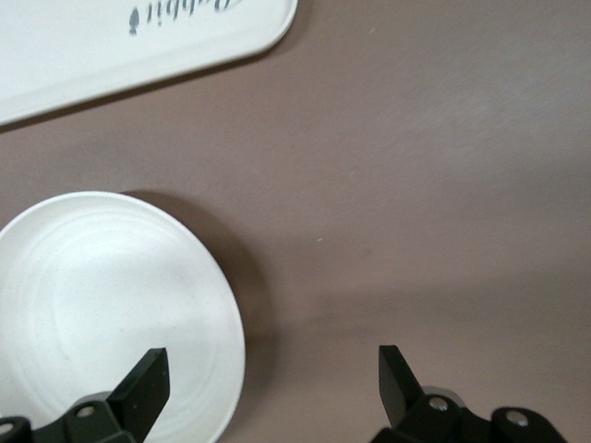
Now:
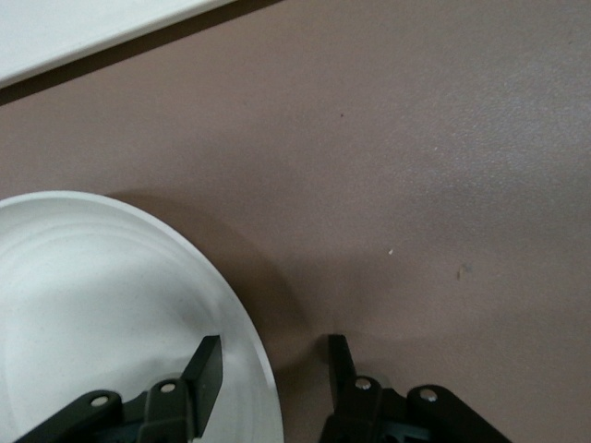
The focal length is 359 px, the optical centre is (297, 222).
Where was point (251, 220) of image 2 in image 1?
[229, 214]
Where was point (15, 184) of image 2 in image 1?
[58, 179]
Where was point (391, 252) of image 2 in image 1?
[320, 239]
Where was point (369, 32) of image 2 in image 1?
[313, 90]
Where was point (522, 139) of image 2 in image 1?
[407, 170]
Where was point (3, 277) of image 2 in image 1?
[53, 246]
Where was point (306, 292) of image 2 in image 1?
[264, 263]
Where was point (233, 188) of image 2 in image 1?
[217, 191]
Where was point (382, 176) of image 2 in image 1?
[317, 189]
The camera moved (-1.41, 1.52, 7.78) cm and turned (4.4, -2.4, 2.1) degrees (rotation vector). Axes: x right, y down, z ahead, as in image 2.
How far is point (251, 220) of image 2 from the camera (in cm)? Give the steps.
Match in image 1: (229, 214)
Lens distortion: small
Corrected for the turn = (229, 214) rotated by (-4.4, 2.4, -2.1) degrees = (245, 244)
Parallax in y = 244 - 220 = 24 px
Pixels from centre = 244 - 222 = 22 px
Depth = (focal length × move down - pixels from centre × move ahead) / parallax = (359 × 1.52 - 22 × 7.78) / 24 = (545.68 - 171.16) / 24 = 374.52 / 24 = 15.6 cm
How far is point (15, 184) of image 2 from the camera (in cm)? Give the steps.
Match in image 1: (58, 179)
Lens distortion: small
Corrected for the turn = (58, 179) rotated by (-4.4, 2.4, -2.1) degrees = (79, 216)
Parallax in x = 79 - 15 = 64 px
Pixels from centre = 79 - 297 = -218 px
Depth = (focal length × move right - pixels from centre × move ahead) / parallax = (359 × (-1.41) - (-218) × 7.78) / 64 = (-506.19 - (-1696.04)) / 64 = 1189.85 / 64 = 18.6 cm
